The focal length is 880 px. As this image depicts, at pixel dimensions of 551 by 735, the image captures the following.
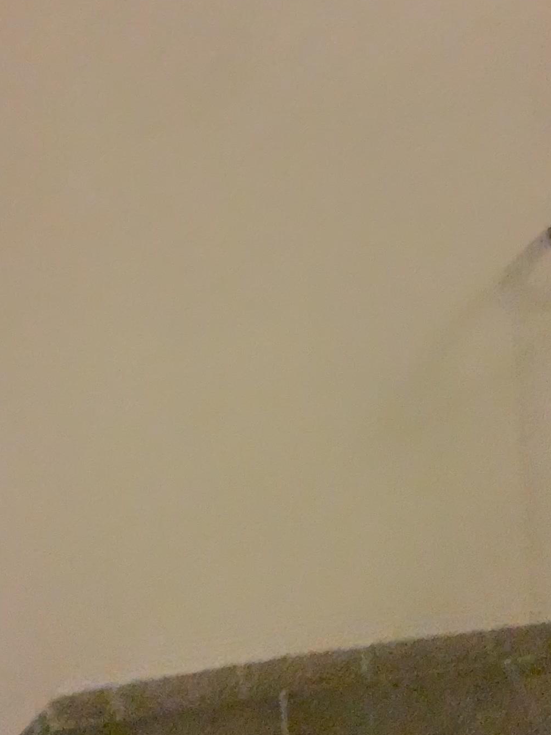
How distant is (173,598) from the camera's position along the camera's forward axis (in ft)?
6.90

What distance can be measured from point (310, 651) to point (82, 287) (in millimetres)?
1036

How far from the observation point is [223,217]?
6.15 ft

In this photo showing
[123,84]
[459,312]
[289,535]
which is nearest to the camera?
[123,84]

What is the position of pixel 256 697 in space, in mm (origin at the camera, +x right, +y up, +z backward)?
(-45, -785, -2072)

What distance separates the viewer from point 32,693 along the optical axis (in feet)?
6.67

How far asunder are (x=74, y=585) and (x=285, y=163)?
1.09 metres

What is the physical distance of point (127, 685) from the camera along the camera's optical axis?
214 centimetres

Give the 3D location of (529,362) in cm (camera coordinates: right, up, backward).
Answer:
(57, 1, -198)

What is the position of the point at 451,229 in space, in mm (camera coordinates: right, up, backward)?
(376, 295, -1898)

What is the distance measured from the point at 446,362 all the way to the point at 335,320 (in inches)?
10.7

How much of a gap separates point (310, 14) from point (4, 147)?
0.67 m

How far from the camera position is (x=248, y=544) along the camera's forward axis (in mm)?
2074

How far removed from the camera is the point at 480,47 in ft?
5.92

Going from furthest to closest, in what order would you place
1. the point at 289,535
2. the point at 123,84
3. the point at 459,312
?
1. the point at 289,535
2. the point at 459,312
3. the point at 123,84

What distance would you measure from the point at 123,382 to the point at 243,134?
1.95 ft

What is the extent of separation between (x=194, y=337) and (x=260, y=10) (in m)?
0.68

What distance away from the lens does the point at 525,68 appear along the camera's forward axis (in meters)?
1.82

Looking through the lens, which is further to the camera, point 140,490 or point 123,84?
point 140,490

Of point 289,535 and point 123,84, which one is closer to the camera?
point 123,84

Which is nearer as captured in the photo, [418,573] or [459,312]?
[459,312]

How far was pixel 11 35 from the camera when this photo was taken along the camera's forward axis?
1764 millimetres

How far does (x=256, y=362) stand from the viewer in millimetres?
1958
